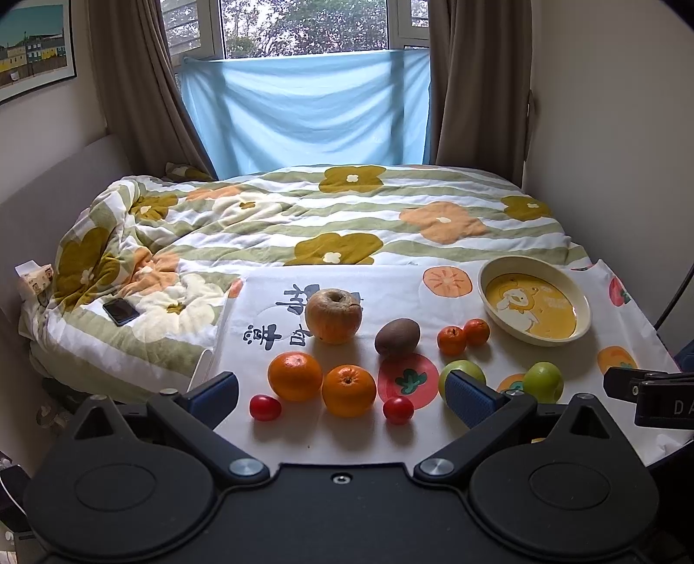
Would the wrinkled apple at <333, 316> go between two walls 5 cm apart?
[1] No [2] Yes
1
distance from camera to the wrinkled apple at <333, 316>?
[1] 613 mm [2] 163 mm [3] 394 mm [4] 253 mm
3
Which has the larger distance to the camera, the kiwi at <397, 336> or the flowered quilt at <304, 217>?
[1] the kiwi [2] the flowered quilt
2
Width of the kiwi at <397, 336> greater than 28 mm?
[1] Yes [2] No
1
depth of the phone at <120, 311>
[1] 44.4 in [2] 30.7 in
2
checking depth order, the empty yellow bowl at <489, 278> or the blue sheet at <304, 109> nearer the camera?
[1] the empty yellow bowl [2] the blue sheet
1
